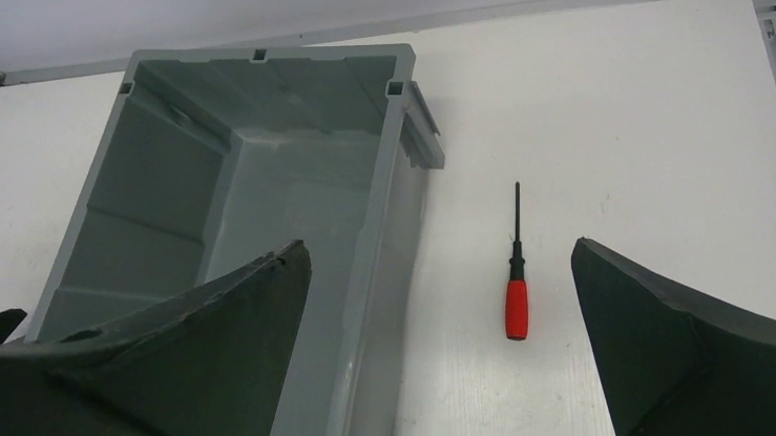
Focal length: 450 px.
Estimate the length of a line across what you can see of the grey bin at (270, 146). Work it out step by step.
Physical size ≈ 30.7 cm
Edge pixels: (83, 191), (415, 255)
Size in the image = sqrt((415 - 83)^2 + (255 - 191)^2) = 338 px
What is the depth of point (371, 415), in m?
0.374
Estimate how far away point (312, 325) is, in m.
0.492
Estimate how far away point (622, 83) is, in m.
0.514
